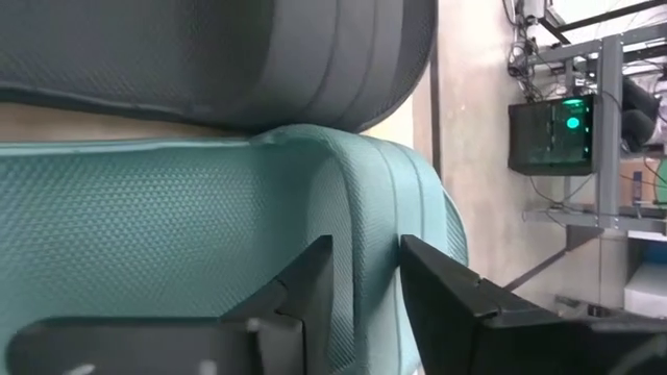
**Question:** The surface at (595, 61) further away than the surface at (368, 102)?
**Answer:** yes

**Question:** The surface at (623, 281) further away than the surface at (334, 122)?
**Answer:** yes

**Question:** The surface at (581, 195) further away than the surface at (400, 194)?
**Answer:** yes

